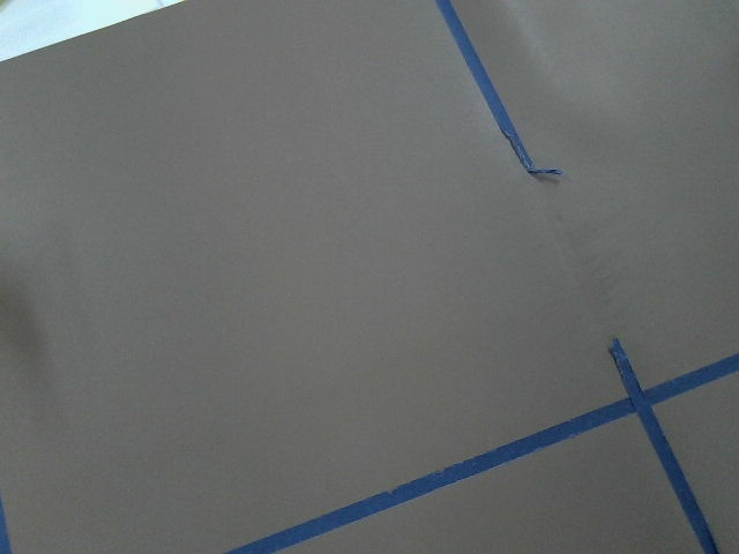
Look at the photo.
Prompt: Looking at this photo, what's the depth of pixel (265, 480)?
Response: 33.2 cm

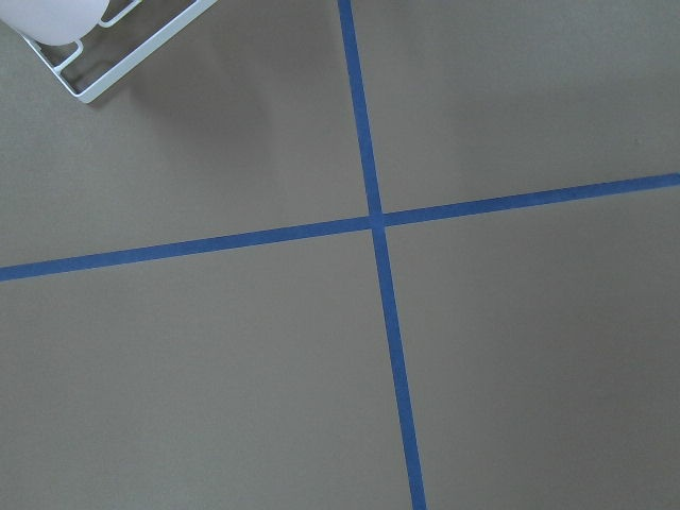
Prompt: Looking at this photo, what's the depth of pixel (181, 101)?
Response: 37.4 cm

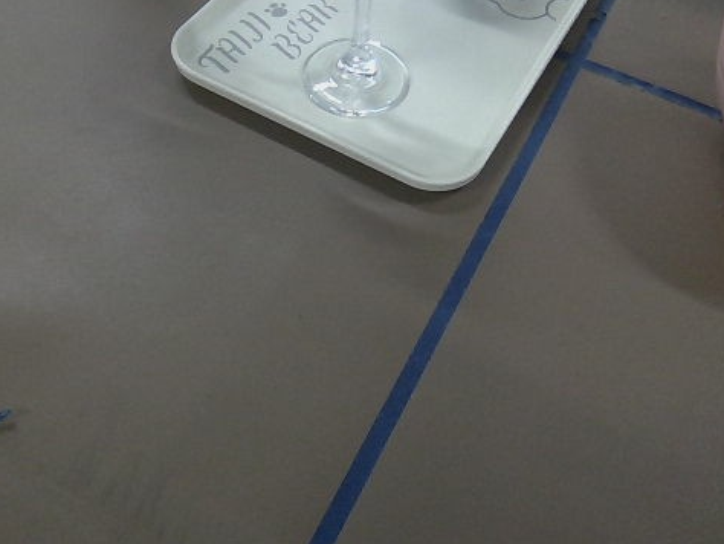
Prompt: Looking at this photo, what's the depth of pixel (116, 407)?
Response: 34.2 cm

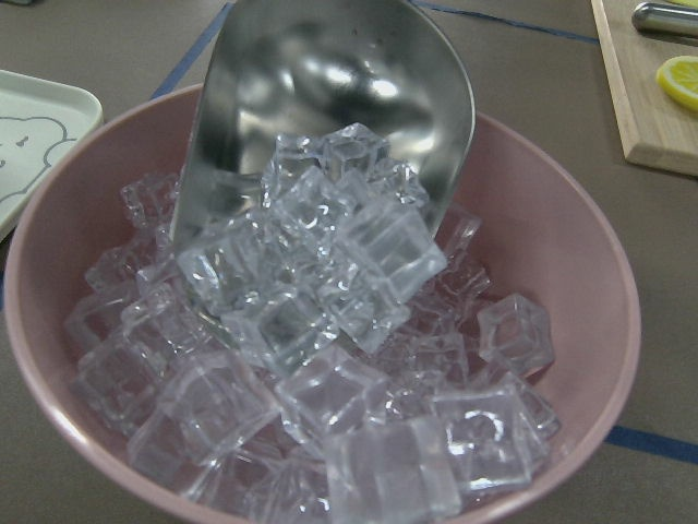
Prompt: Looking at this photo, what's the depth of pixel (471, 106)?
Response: 20.6 cm

